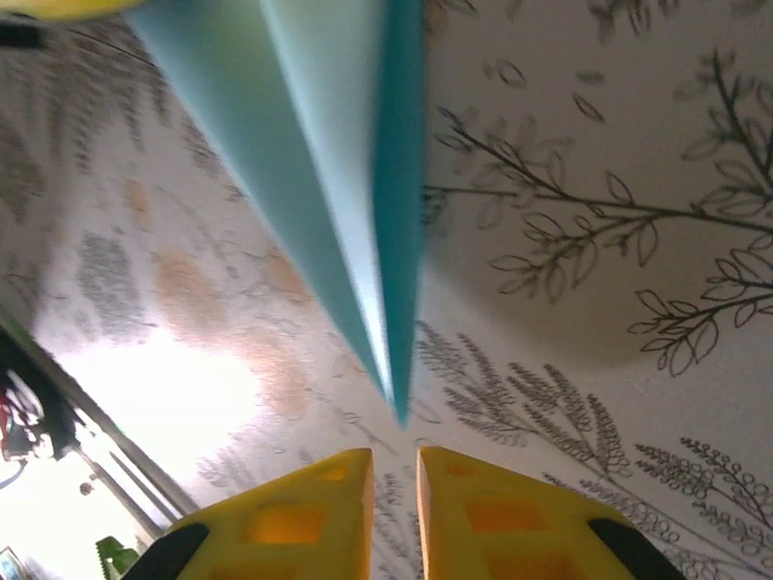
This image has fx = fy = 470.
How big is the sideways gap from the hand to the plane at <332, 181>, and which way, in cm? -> Left: 1.3 cm.
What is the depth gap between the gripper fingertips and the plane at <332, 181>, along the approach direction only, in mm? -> ~32 mm.
